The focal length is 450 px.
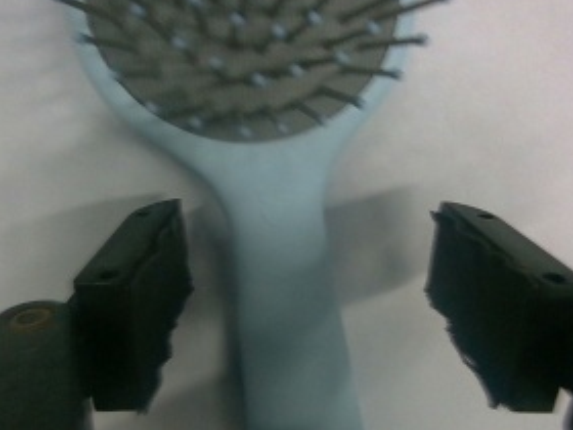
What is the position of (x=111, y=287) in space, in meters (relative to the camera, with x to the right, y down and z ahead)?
(-0.025, 0.010, 0.063)

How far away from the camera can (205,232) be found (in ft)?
0.358

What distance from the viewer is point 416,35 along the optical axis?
0.111 meters

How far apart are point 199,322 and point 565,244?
0.099m

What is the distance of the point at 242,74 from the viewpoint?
0.250ft

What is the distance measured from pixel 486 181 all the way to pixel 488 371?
0.056m

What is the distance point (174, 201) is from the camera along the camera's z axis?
0.088 m

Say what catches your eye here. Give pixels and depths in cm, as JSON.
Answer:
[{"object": "brush", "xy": [262, 136], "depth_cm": 8.0}]

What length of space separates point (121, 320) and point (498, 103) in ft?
0.338

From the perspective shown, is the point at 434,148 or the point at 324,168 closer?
the point at 324,168

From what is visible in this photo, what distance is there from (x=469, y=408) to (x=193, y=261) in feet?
0.279

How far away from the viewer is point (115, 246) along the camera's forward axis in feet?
0.240

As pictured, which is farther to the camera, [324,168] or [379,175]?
[379,175]

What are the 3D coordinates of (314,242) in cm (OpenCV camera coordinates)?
(0.5, 0.5, 8.6)

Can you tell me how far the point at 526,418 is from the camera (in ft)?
0.410

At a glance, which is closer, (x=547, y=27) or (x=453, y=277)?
(x=453, y=277)

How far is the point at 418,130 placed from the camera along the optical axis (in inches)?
4.46

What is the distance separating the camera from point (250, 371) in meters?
0.088
